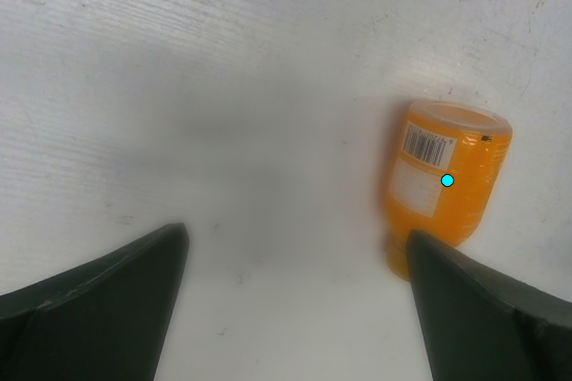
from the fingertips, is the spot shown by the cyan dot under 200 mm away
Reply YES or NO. YES.
